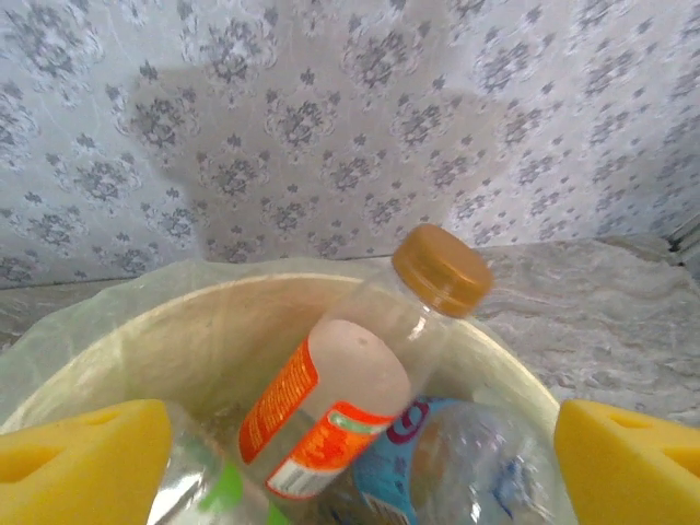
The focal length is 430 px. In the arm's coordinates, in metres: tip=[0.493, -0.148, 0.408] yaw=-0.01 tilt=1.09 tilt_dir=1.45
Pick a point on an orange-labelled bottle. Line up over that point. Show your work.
Orange-labelled bottle: pixel (350, 384)
Spot straight below the gripper: (297, 507)
Gap right in the image: about 0.013 m
Gap up in the image: about 0.040 m
Image right, in the arm's axes = (cos(yaw), sin(yaw)) = (cos(-0.01), sin(-0.01)) = (1.000, -0.010)
Image up, in the arm's axes = (-sin(yaw), cos(yaw)) = (0.010, 1.000)
Move = gap right * image right + gap up * image up = 0.013 * (1.000, -0.010) + 0.040 * (0.010, 1.000) = (0.013, 0.040) m
Target = tip + move = (0.493, -0.148) + (0.013, 0.040) = (0.506, -0.108) m
Distance to move = sqrt(0.013^2 + 0.040^2) = 0.042 m
Lined up before the move (within 0.02 m)? 0.042 >= 0.02, so no
